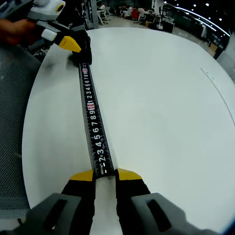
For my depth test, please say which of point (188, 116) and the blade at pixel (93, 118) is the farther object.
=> point (188, 116)
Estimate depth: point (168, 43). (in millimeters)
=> 363 mm
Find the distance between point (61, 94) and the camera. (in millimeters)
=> 181 mm
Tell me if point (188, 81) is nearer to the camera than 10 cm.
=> no
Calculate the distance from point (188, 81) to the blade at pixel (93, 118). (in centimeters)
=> 26.6 cm
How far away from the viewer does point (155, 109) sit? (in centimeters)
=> 17.2 cm
